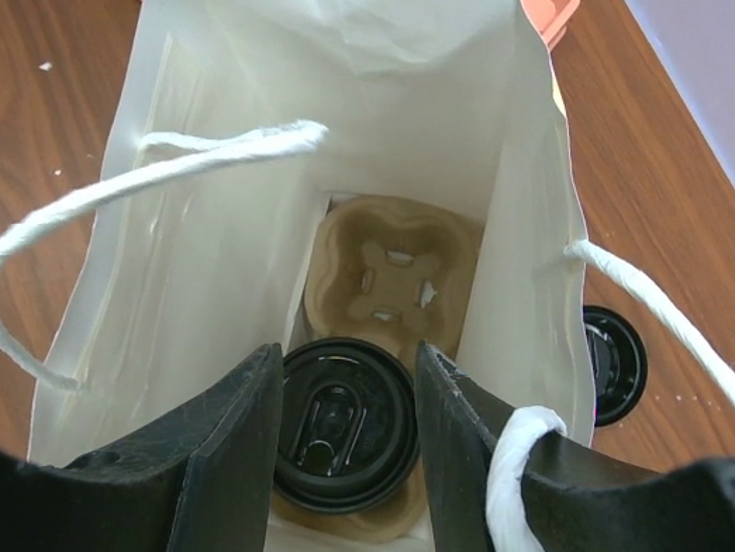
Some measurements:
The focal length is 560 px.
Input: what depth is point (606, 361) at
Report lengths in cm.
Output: around 43 cm
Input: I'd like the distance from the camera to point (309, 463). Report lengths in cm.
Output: around 26 cm
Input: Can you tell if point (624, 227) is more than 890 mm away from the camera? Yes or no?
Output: no
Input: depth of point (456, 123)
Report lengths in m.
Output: around 0.22 m
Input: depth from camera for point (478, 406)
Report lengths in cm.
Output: around 10 cm
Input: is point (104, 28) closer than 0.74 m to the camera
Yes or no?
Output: yes
